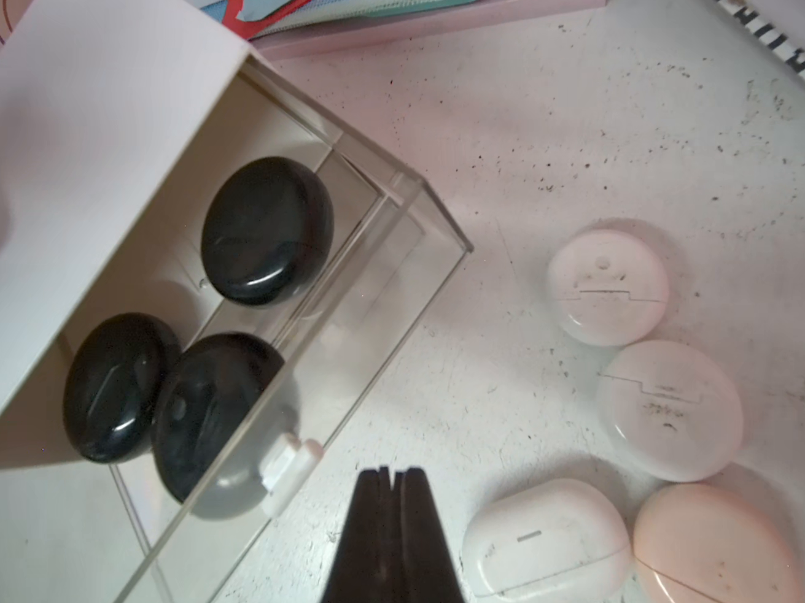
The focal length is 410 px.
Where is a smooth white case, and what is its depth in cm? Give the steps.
Location: (667, 398)
Edge pixels: (623, 458), (717, 365)
Size in the image = √((717 - 623)² + (458 - 365)²) = 132 px
Actual size ≈ 4.9 cm
Distance from the camera = focal length · actual size / size in the image = 410 · 4.9 / 132 = 15.2 cm
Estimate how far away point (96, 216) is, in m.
0.131
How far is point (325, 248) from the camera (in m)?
0.138
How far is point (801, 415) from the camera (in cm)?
15.8
